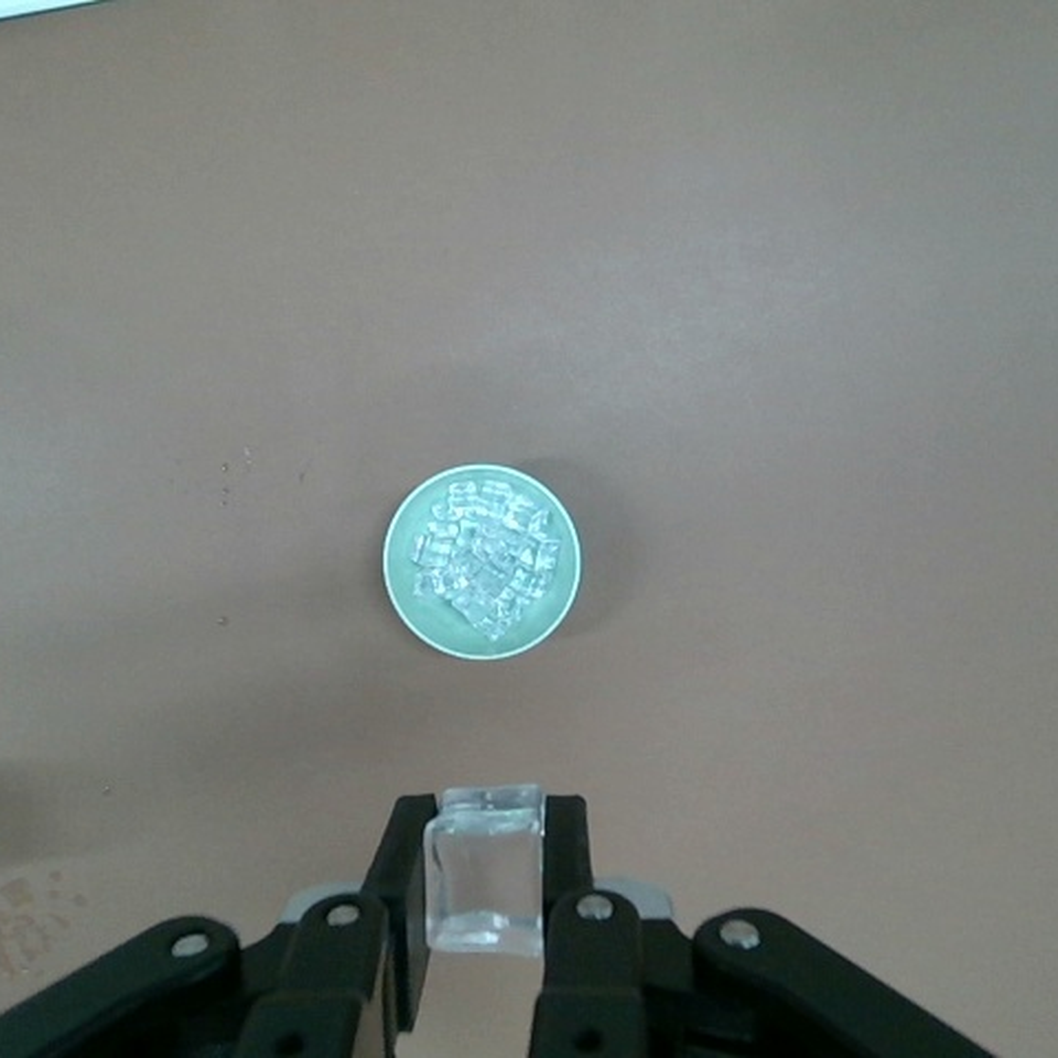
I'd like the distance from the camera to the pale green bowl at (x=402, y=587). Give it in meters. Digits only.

0.60

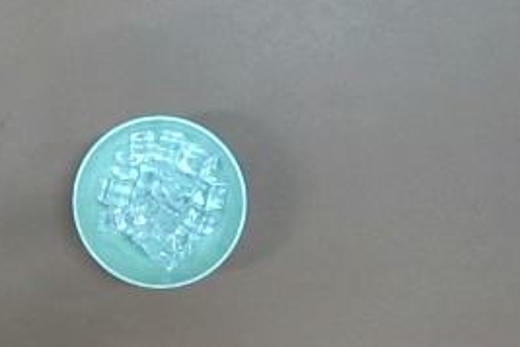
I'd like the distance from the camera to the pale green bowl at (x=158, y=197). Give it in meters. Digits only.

0.61

